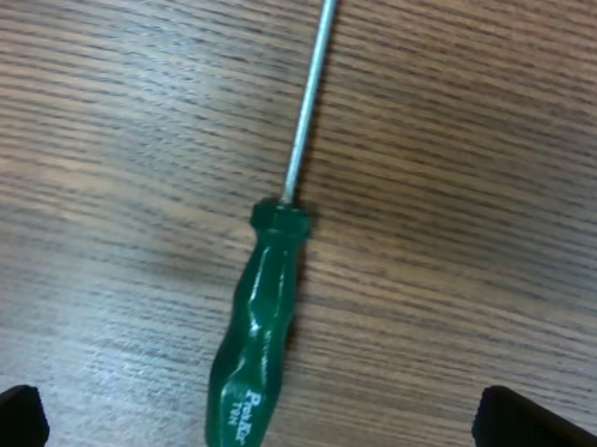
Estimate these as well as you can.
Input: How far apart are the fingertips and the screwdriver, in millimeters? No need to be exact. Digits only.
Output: 21
